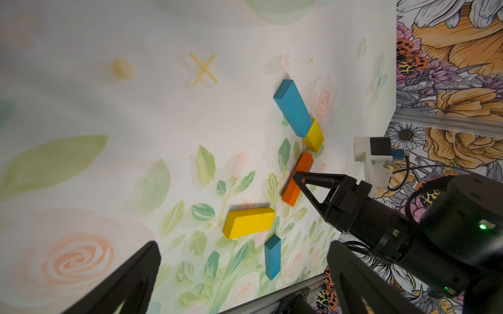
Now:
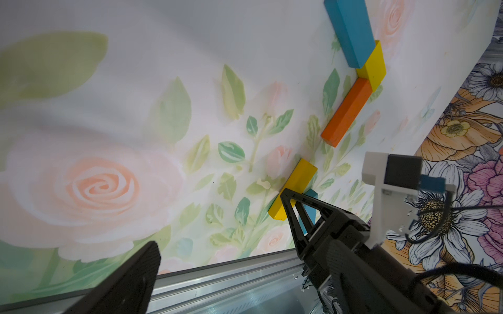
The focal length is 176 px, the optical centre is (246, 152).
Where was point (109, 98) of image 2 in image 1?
[100, 180]
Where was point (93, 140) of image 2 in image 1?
[78, 217]
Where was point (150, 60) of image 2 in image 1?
[139, 149]
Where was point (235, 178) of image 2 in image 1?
[206, 234]
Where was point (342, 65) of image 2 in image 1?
[291, 134]
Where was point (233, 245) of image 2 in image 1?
[202, 303]
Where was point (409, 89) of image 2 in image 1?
[344, 145]
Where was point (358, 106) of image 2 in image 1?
[306, 163]
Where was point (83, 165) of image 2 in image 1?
[63, 241]
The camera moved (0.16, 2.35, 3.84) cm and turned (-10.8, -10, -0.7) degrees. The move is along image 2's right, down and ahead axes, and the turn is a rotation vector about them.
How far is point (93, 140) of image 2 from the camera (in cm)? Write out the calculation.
In image 1: (78, 217)
Lens distortion: small
Without the rotation = (78, 217) rotated by (10.8, 10, 0.7) degrees = (134, 174)
Parallax in x = 134 − 93 = 41 px
Pixels from centre = 134 − 246 = -112 px
Depth = (focal length × move right − pixels from centre × move ahead) ÷ parallax = (176 × 0.16 − (-112) × 3.84) ÷ 41 = (28.16 − (-430.08)) ÷ 41 = 458.24 ÷ 41 = 11.2 cm
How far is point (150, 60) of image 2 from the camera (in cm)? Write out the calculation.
In image 1: (139, 149)
Lens distortion: small, but non-square pixels can throw off triangulation
Depth by eye ≈ 11.1 cm
